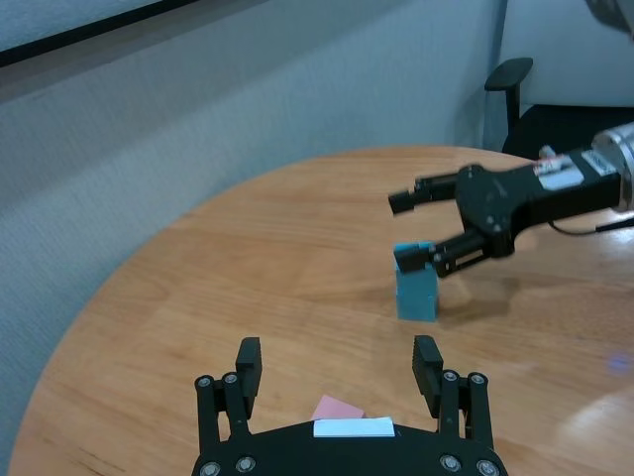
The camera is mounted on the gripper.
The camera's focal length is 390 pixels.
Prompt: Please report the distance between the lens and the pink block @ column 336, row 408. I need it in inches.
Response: Close to 9.7 inches.

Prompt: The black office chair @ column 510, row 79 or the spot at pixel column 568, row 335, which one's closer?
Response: The spot at pixel column 568, row 335 is closer to the camera.

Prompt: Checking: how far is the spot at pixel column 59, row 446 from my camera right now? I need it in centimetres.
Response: Somewhere near 30.6 centimetres.

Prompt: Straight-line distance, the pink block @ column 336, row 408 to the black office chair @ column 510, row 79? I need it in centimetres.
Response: Just about 112.8 centimetres.

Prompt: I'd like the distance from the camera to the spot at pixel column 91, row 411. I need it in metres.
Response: It's about 0.326 metres away.

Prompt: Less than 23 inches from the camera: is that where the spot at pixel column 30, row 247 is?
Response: Yes

